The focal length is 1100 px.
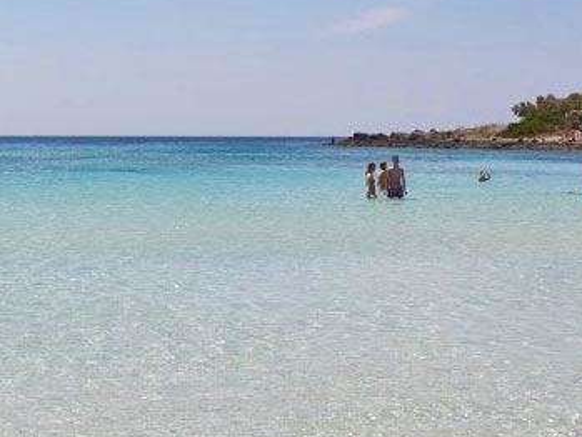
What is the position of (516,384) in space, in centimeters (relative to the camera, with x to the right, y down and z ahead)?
(169, 125, 836)

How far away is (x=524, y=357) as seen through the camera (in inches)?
367

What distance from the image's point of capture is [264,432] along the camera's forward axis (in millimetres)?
7029

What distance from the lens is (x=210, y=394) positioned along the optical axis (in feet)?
26.3

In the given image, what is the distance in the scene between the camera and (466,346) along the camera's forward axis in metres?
9.86

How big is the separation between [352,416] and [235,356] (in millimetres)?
2135

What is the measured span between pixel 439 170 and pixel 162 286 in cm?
4830

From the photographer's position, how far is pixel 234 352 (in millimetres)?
9522

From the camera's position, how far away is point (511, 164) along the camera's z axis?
71.3 metres

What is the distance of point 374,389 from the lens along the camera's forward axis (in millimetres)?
8196

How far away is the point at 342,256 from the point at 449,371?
8360mm

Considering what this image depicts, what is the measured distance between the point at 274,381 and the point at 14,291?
570 cm

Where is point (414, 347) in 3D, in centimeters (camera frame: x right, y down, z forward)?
(109, 114, 979)

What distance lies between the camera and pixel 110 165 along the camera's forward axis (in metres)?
68.8

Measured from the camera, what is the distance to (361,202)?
31675 mm

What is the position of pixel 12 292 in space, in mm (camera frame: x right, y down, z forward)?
(-3287, 874, 13034)
